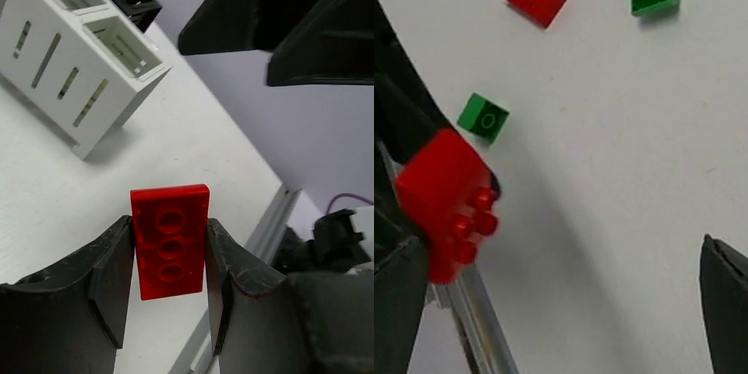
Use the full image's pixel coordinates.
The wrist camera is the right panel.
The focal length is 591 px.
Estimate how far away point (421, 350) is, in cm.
49.4
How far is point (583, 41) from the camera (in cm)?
49.2
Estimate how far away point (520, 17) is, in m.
0.54
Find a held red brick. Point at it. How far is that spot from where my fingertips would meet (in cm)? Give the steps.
Where the fingertips would meet: at (562, 251), depth ≈ 14.9 cm
Held red brick: at (449, 199), depth ≈ 21.7 cm
Ahead = object depth - fingertip depth = 21.7 - 14.9 = 6.8 cm
Right of the fingertips ≈ -4.4 cm
Down from the fingertips ≈ -1.2 cm
Distance = sqrt(ahead^2 + right^2 + down^2) = sqrt(6.8^2 + (-4.4)^2 + (-1.2)^2) = 8.2 cm
